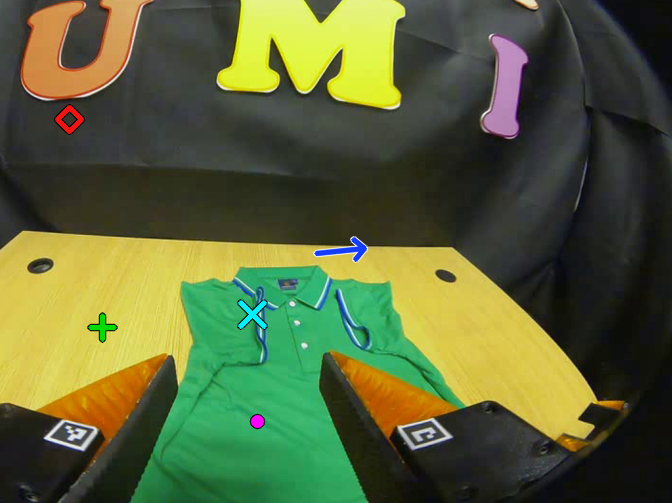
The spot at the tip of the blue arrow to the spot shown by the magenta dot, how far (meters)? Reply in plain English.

Close to 0.485 metres.

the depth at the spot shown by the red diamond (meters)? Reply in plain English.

It's about 0.351 metres away.

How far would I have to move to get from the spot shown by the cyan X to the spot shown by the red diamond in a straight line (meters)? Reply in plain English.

Around 0.532 metres.

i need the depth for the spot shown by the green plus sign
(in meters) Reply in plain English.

Approximately 0.305 metres.

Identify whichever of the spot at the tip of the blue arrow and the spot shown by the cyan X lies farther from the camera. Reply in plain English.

The more distant is the spot at the tip of the blue arrow.

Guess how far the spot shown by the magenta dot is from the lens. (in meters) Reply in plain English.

Its depth is about 0.269 metres.

